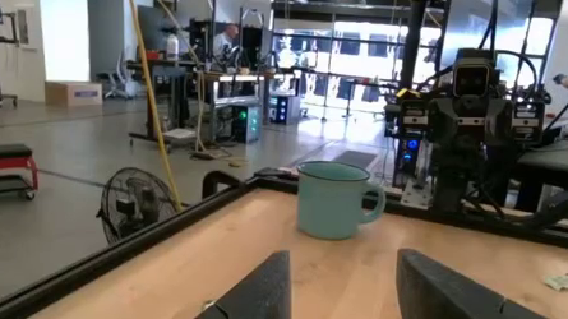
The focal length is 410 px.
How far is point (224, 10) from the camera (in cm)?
556.1
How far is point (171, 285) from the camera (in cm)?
46.1
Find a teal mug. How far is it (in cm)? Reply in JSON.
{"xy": [335, 185], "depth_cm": 59.5}
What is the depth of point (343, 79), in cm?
530.1
